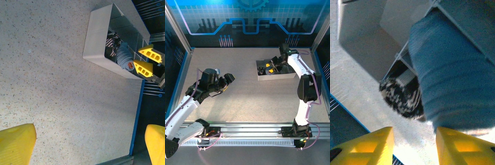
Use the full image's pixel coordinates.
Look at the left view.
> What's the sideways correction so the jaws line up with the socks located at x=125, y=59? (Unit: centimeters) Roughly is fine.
10 to the right
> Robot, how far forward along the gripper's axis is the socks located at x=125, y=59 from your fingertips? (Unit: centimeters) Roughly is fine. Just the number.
30
